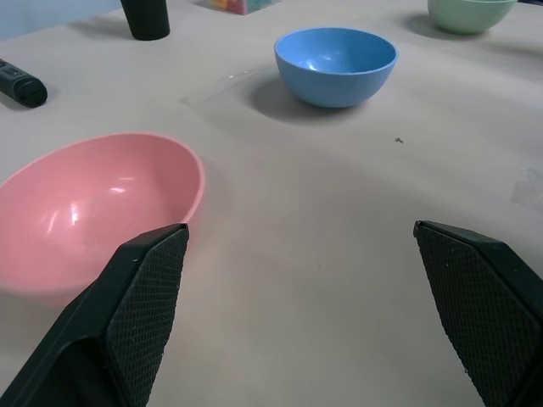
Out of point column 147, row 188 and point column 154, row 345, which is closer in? point column 154, row 345
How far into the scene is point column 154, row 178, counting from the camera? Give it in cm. 27.0
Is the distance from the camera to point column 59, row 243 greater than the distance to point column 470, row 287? yes
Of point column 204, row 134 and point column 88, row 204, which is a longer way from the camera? point column 204, row 134
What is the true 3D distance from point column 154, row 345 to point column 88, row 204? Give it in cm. 22.9
